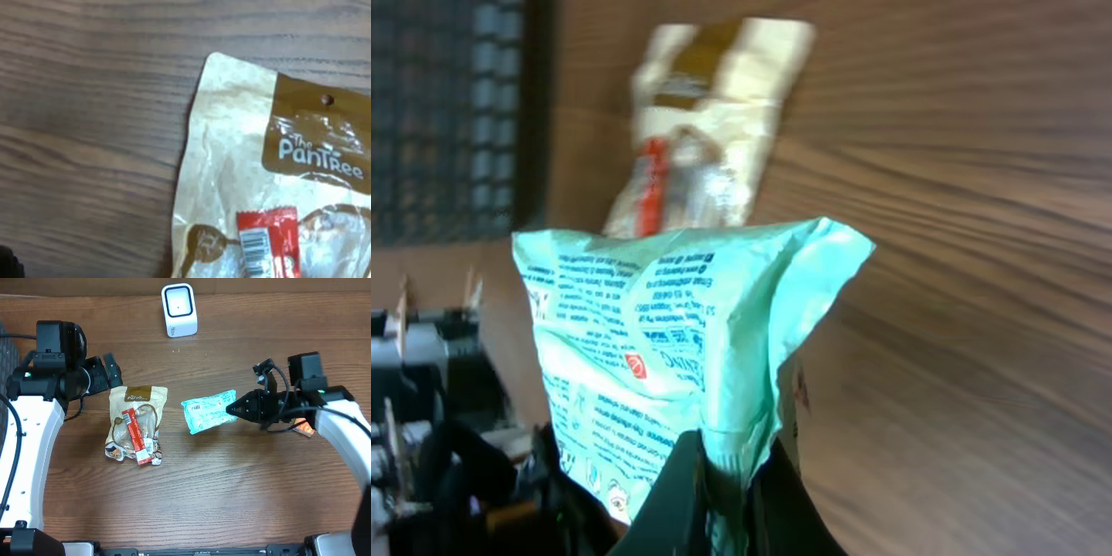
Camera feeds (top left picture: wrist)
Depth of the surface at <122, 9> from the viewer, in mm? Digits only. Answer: 283
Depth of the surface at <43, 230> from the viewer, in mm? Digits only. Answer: 286
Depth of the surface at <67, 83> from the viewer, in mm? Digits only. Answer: 283
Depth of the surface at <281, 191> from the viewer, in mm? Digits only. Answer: 263
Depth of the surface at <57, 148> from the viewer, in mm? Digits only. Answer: 285
